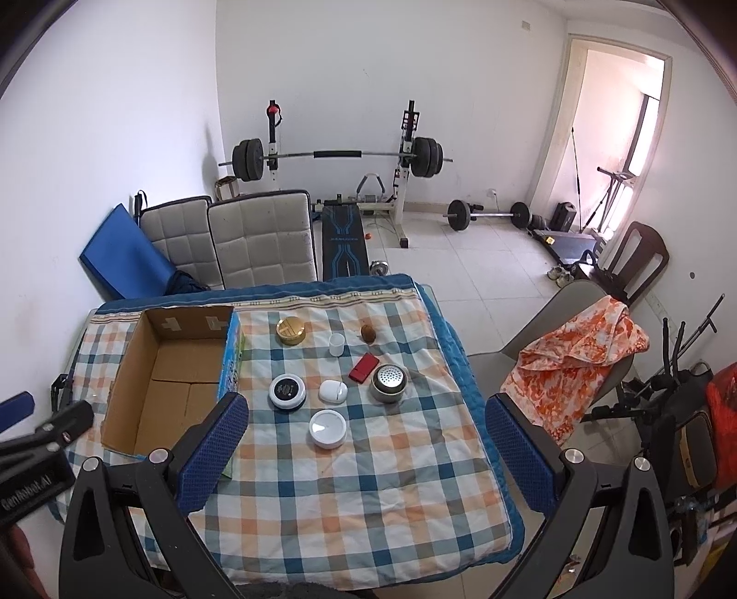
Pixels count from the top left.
**Question:** In the photo, does the barbell rack located at x=336, y=154 lie right or left of the empty cardboard box located at x=171, y=383?
**Answer:** Right.

**Question:** Is the width of the gold tin located at x=290, y=332 greater than 4 cm? (Y/N)
**Answer:** Y.

**Question:** Relative to the empty cardboard box located at x=171, y=383, is the black-lidded jar located at x=287, y=390 on the left or the right in the image?
**Answer:** Right.

**Question:** Which horizontal direction in the frame leads the empty cardboard box located at x=171, y=383 to the red case located at x=364, y=367?
**Answer:** Right.

**Question:** To get the empty cardboard box located at x=171, y=383 over to the white round puck located at x=328, y=429, would it have to go right or left in the image?
**Answer:** Right.

**Question:** in the photo, does the barbell rack located at x=336, y=154 have to go down or up to get to the gold tin located at x=290, y=332?
**Answer:** Down.

**Question:** The empty cardboard box located at x=171, y=383 is the destination. Which way should the earbud case located at x=333, y=390 be pushed: left or right?
**Answer:** Left.

